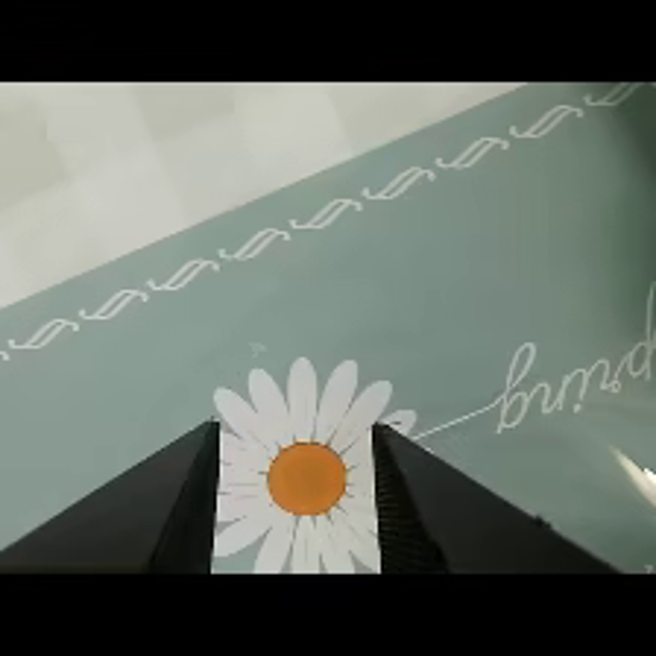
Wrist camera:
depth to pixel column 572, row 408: 340 millimeters
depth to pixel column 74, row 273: 318 millimeters
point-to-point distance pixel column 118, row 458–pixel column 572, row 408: 219 millimeters
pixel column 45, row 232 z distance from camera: 314 millimeters
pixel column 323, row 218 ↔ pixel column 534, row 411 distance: 138 millimeters
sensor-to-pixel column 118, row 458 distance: 335 millimeters
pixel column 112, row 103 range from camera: 305 millimeters
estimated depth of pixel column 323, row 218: 319 millimeters
